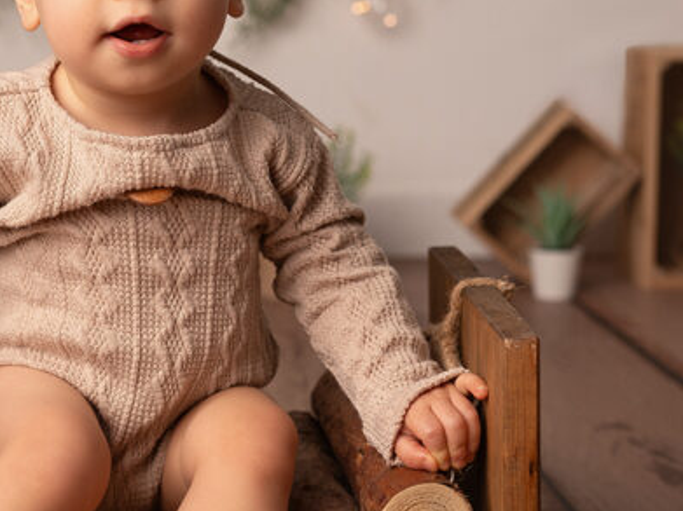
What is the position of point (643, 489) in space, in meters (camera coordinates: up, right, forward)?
(-0.23, 0.30, 1.69)

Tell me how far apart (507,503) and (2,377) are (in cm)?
40

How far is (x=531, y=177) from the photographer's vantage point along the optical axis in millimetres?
2952

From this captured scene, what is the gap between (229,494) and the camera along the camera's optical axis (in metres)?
1.17

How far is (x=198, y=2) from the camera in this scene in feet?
3.84

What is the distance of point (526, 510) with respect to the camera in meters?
1.14

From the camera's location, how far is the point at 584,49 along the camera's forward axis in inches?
116

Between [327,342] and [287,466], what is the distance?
5.5 inches

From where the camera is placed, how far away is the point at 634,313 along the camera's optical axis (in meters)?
2.55

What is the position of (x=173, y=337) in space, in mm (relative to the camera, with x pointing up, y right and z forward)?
(-64, -131, 1273)

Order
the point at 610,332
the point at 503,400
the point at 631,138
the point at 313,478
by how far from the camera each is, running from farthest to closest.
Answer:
the point at 631,138, the point at 610,332, the point at 313,478, the point at 503,400

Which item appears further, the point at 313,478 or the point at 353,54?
the point at 353,54

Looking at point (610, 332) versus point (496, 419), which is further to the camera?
point (610, 332)

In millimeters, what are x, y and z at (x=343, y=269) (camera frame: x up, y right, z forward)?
(-11, 1, 1347)

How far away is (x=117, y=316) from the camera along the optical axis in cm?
127

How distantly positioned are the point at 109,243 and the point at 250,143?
0.14 m

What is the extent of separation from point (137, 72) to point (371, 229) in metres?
1.80

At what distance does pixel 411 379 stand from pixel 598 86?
5.95ft

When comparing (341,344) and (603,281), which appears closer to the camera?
(341,344)

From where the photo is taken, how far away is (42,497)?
112 centimetres

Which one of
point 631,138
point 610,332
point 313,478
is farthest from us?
point 631,138

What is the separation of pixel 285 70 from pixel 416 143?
0.88 feet

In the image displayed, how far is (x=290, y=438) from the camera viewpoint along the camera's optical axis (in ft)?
4.10
